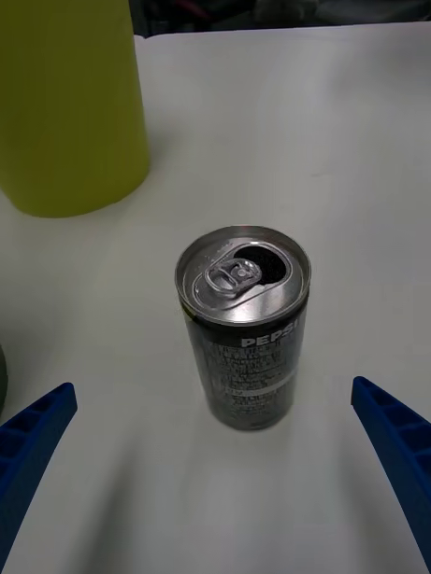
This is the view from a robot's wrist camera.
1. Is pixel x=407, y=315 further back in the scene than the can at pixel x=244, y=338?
Yes.
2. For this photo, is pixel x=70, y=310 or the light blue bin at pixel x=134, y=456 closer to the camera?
I don't see the light blue bin anywhere in the frame.
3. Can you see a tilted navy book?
No.
